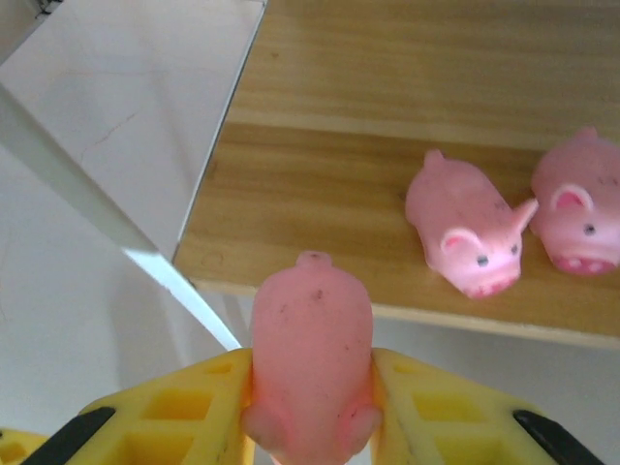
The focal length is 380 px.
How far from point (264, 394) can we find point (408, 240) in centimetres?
8.7

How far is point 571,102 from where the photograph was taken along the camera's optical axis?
6.86 inches

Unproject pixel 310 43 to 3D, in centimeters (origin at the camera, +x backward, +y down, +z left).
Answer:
(-20.3, -10.2, -0.1)

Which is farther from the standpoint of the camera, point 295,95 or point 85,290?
point 85,290

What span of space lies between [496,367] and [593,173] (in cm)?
19.2

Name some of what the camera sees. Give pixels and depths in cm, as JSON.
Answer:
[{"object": "pink pig", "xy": [310, 339], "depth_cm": 7.7}, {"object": "shelf", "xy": [387, 184], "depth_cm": 15.8}]

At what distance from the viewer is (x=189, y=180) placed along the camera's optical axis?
0.364 meters

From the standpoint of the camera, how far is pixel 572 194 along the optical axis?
0.398 feet

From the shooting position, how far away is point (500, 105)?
176mm

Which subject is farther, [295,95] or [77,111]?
[77,111]

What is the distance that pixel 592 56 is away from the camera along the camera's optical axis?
0.188 m

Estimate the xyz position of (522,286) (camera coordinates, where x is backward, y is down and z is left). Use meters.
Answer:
(-0.134, 0.019, -0.076)

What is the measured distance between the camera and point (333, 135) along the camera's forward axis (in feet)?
0.564

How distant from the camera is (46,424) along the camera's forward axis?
0.269m

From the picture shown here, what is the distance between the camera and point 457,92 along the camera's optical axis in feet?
0.593

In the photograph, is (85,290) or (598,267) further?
(85,290)

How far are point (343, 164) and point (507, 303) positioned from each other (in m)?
0.083

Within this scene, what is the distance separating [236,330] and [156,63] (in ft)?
1.111
